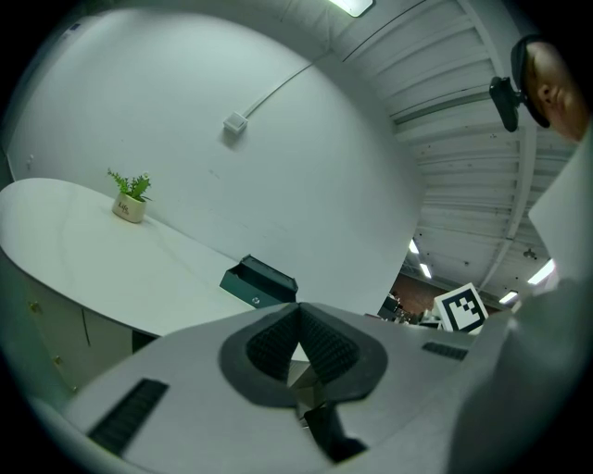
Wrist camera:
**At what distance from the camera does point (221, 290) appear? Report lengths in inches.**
It's about 14.4 inches away.

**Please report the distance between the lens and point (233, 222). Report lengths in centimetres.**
64.5 centimetres or so.

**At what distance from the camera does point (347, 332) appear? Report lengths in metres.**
0.066 metres or so.

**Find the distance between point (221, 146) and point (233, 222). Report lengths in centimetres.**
They're about 38.0 centimetres apart.

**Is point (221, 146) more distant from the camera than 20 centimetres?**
Yes

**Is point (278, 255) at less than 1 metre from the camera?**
Yes

